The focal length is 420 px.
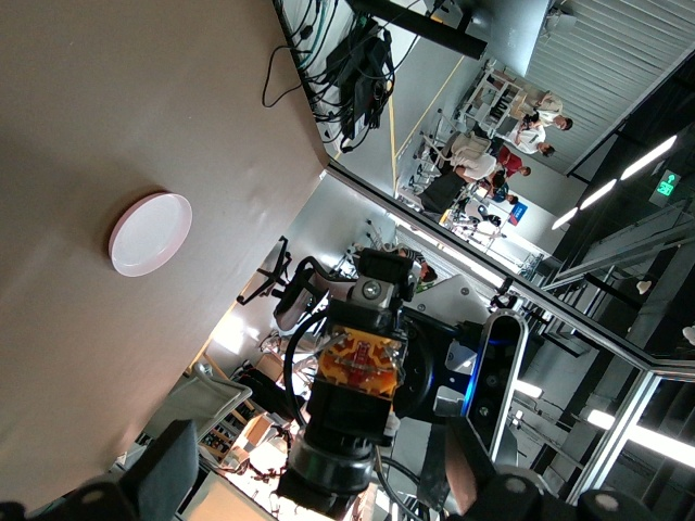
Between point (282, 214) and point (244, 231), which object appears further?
point (282, 214)

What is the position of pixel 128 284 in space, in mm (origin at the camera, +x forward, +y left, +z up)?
(833, 442, -39)

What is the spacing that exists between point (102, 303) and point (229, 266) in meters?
0.412

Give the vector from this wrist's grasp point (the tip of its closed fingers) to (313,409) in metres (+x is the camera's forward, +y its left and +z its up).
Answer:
(0.104, 0.014, -0.030)

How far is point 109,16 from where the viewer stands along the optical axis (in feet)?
1.674

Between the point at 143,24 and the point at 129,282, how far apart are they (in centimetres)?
48.1

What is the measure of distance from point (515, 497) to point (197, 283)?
3.492 feet

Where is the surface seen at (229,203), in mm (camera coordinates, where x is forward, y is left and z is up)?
(993, 286, 146)

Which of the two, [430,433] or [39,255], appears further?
[39,255]

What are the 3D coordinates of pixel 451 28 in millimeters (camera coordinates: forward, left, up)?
(914, -219, 518)

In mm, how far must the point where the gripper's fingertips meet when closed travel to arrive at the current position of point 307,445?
113

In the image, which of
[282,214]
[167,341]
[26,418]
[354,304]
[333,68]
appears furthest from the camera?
[282,214]

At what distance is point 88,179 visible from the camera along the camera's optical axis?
0.616 m

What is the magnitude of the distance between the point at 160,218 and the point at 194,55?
0.989 feet

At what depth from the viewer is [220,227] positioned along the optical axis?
3.345ft

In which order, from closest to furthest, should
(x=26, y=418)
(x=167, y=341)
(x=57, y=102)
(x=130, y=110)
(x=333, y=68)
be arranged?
1. (x=57, y=102)
2. (x=130, y=110)
3. (x=26, y=418)
4. (x=333, y=68)
5. (x=167, y=341)

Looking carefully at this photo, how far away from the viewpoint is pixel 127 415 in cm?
114.3

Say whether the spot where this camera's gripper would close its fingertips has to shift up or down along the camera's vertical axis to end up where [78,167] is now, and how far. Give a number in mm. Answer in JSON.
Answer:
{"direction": "up", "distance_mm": 200}

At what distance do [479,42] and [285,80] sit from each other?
0.426 metres

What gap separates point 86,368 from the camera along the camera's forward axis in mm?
867

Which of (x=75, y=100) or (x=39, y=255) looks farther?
(x=39, y=255)

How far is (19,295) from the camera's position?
2.047 ft

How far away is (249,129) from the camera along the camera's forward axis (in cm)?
89.6

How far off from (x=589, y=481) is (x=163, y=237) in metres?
1.252

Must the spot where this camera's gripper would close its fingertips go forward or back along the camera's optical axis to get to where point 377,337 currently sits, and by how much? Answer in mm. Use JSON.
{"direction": "forward", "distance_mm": 106}

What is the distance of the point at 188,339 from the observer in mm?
1210

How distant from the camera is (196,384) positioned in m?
1.720
